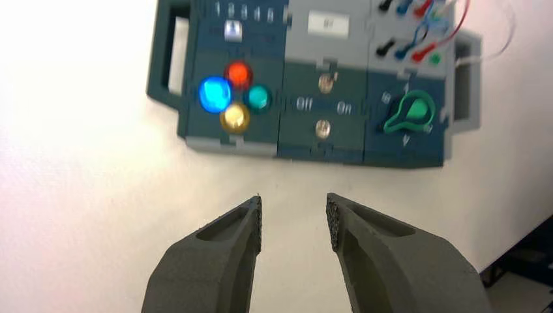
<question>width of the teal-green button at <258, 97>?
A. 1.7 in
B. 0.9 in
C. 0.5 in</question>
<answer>B</answer>
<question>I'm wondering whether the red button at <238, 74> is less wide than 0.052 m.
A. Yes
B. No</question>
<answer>A</answer>
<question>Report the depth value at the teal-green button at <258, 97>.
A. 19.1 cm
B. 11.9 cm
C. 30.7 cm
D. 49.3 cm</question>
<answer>C</answer>
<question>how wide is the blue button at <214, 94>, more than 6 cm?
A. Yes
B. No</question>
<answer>B</answer>
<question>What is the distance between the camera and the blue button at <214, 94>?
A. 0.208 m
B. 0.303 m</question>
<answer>B</answer>
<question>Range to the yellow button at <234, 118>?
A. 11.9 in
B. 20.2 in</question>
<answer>A</answer>
